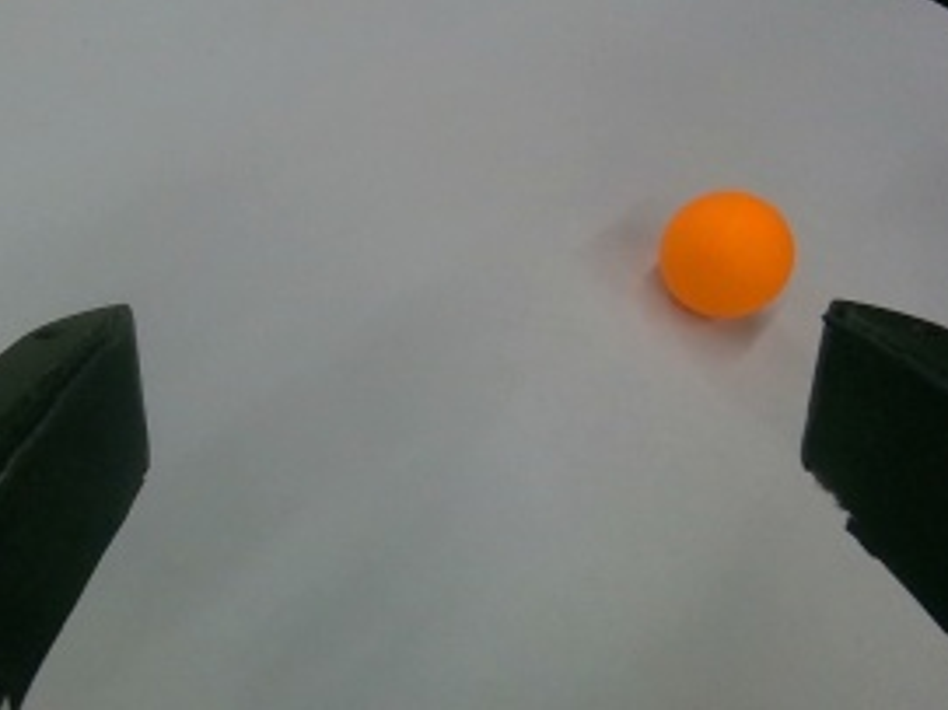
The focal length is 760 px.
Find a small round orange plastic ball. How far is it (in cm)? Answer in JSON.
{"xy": [725, 239], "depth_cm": 22.6}
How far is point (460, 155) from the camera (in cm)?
27.8
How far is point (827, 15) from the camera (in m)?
0.39
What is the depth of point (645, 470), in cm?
21.2
